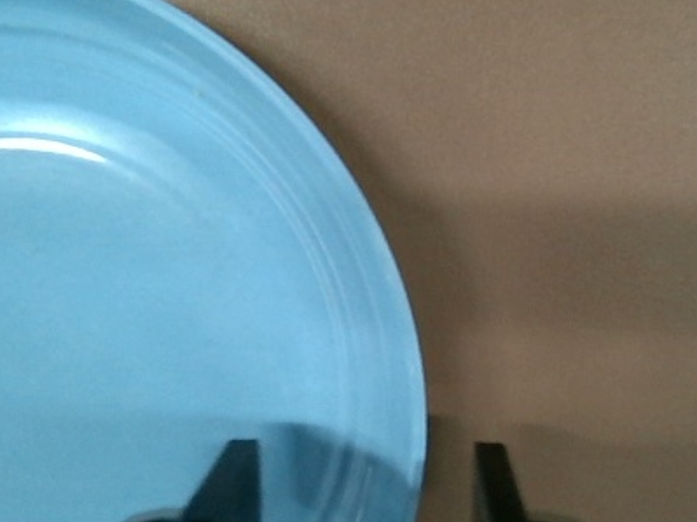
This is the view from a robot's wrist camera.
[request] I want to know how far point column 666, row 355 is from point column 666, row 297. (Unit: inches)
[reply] 0.6 inches
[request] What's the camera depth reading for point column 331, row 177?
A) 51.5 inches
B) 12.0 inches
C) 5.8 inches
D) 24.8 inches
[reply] C)
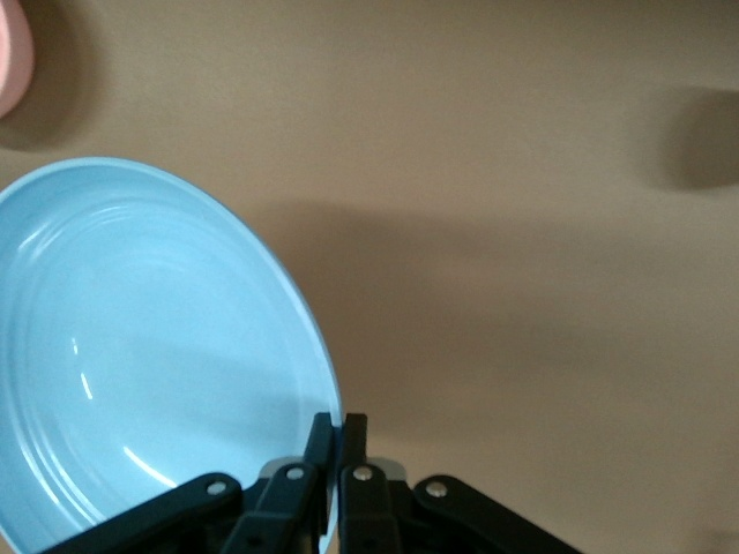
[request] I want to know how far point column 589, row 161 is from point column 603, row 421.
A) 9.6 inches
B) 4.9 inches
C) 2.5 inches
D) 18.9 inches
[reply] A)
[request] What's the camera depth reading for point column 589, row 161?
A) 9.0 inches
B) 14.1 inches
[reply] B)
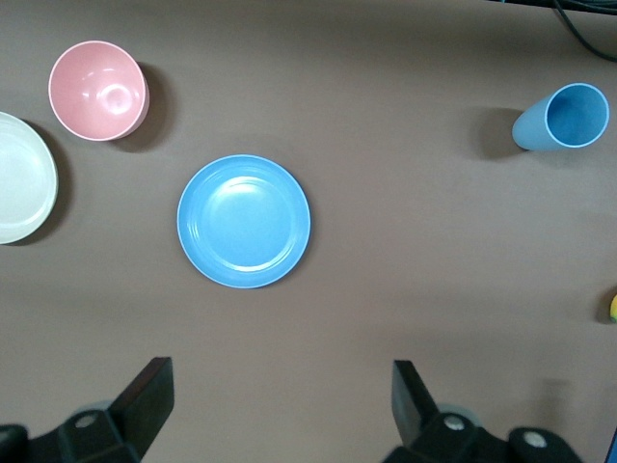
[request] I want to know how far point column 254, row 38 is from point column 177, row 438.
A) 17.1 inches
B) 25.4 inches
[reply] B)
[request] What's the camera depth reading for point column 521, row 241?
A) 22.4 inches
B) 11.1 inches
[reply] A)
